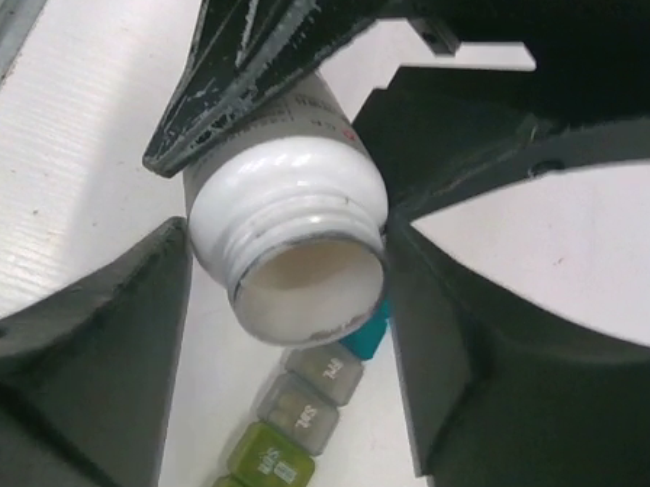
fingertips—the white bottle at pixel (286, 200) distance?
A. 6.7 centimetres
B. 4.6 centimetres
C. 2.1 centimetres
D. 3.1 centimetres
D
